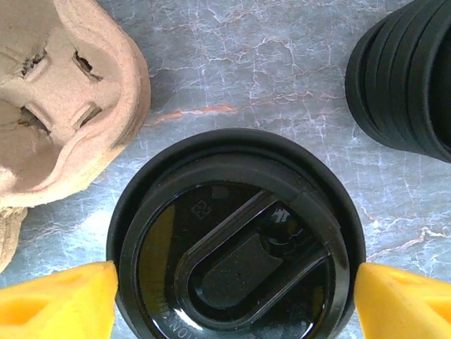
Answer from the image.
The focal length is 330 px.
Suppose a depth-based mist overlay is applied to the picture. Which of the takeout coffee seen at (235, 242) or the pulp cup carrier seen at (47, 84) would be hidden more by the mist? the pulp cup carrier
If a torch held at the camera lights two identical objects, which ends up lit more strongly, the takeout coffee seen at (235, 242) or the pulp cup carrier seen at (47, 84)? the takeout coffee
